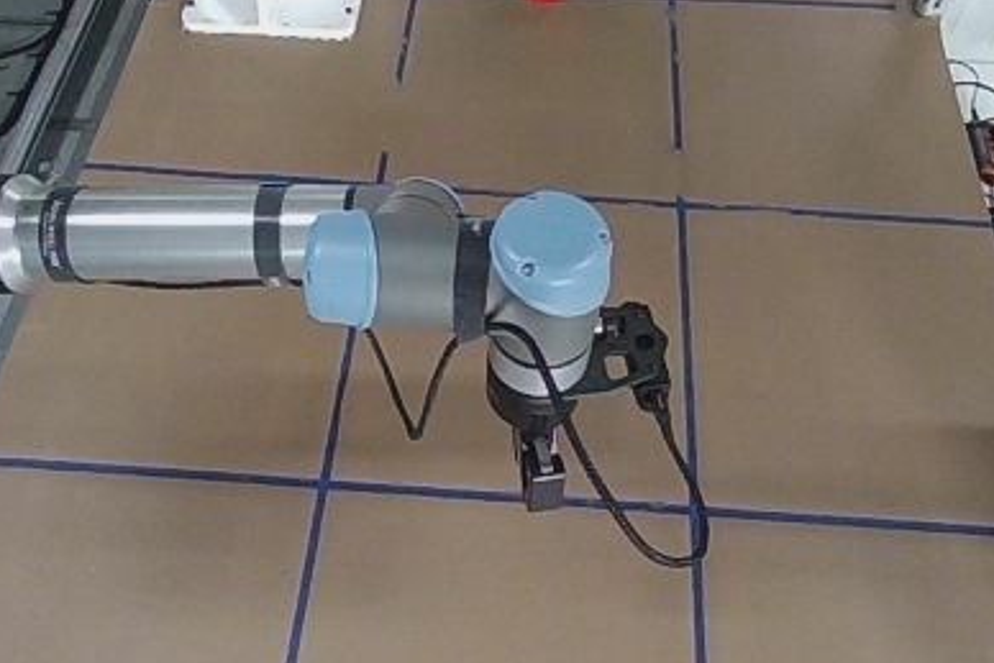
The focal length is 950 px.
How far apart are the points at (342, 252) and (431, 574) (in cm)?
51.1
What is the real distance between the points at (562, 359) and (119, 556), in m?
0.609
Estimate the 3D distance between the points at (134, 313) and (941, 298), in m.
0.983
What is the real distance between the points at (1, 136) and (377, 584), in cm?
174.3
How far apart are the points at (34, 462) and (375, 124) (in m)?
0.592
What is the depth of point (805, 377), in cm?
109.6
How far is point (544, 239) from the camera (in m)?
0.575
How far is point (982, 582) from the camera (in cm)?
96.6
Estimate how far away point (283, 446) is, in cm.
104.7
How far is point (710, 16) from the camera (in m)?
1.447
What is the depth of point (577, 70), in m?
1.376
